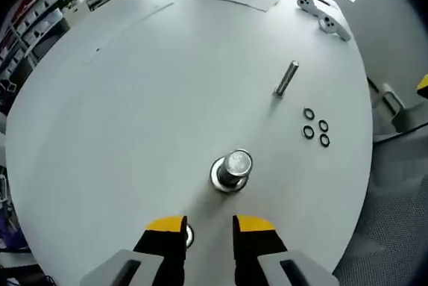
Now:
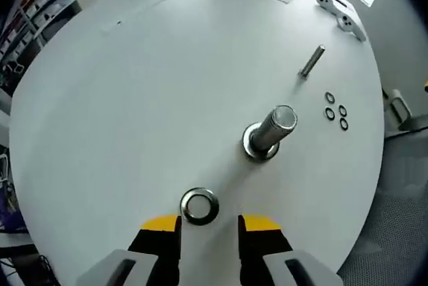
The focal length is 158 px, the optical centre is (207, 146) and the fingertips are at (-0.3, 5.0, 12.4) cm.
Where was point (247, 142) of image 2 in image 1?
[216, 177]
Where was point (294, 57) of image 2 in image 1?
[271, 68]
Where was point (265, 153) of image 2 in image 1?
[235, 185]
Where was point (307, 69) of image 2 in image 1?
[282, 87]
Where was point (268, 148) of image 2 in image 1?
[236, 182]
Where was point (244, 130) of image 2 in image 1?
[214, 163]
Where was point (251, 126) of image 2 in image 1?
[219, 160]
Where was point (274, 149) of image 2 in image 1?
[242, 182]
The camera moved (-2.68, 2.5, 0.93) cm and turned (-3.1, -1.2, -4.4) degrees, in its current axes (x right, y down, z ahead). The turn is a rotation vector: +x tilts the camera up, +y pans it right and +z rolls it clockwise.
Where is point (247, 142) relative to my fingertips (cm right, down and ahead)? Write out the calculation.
Match in image 1: (216, 177)
Lens distortion: small
With the camera's turn undone = (216, 177) rotated by (3.1, 1.2, 4.4) degrees = (217, 169)
Shift in x = 217 - 247 = -30 px
Pixels from centre = 217 - 207 = 10 px
Depth = (focal length * move right - pixels from centre * move ahead) / shift = (158 * (-2.68) - 10 * 0.93) / (-30) = (-423.44 - 9.3) / (-30) = -432.74 / (-30) = 14.4 cm
Right of the camera ≈ 3.8 cm
Down from the camera ≈ -0.4 cm
Offset = (right, down, depth) - fingertips = (3.8, -0.4, 14.4) - (-0.3, 5.0, 12.4) = (4.1, -5.4, 2.0) cm
If I closed now, would that point be between the fingertips? no
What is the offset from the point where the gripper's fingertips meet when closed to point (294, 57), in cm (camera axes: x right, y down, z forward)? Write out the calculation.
Match in image 1: (271, 68)
Lens distortion: too large to triangulate
Depth by eye ≈ 18.6 cm
Right of the camera ≈ 13.2 cm
Down from the camera ≈ -13.6 cm
Offset = (right, down, depth) - fingertips = (13.2, -13.6, 18.6) - (-0.3, 5.0, 12.4) = (13.5, -18.6, 6.2) cm
If I closed now, would that point be between the fingertips? no
